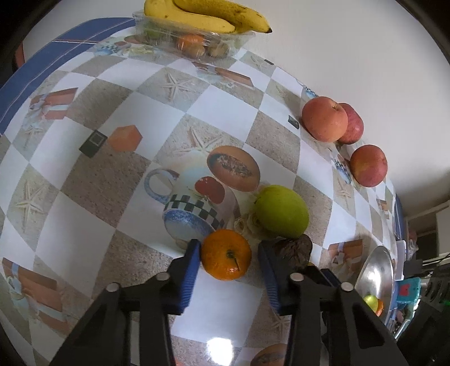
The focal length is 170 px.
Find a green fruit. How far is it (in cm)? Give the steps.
Location: (280, 210)
Endpoints: (272, 232), (292, 190)
Size in the image = sqrt((292 - 272)**2 + (232 - 190)**2) = 47 px
Physical size ~ 3.6 cm
Depth = focal length * physical size / size in the image = 170 * 3.6 / 47 = 13.0 cm
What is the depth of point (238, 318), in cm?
11.7
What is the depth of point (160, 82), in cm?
14.9
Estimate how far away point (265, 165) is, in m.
0.164
